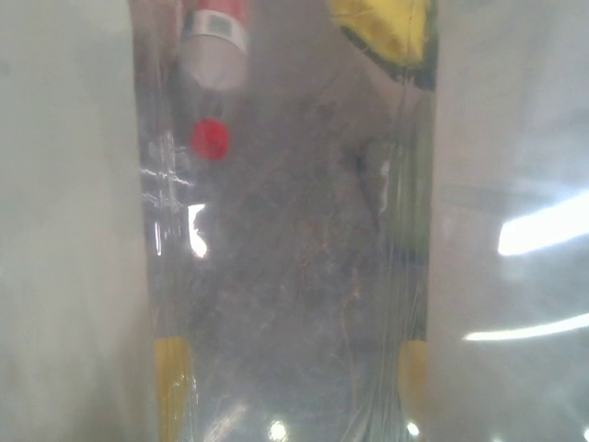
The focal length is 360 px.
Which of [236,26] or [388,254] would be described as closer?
[236,26]

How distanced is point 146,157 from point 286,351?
260 mm

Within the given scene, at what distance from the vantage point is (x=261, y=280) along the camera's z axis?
1.066 feet

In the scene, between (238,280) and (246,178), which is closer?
(238,280)

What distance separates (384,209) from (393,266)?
2.98 inches

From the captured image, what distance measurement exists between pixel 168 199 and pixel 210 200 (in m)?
0.04

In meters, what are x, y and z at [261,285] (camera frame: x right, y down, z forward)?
(-0.025, 0.057, 0.323)

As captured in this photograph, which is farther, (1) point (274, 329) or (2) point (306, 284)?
(2) point (306, 284)

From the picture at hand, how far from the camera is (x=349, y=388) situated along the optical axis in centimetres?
7.1

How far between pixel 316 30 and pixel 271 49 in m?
0.14

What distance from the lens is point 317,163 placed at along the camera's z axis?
443 millimetres

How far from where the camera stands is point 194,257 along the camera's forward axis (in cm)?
29.1

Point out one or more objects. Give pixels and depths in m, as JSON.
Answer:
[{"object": "held bottle", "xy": [215, 60], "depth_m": 0.335}]

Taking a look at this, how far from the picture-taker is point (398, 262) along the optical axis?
479mm

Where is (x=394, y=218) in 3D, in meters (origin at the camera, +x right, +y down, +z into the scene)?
(0.138, -0.004, 0.479)

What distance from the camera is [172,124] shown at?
32.1 cm

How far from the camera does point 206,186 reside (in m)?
0.32

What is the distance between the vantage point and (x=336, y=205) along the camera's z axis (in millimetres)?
436
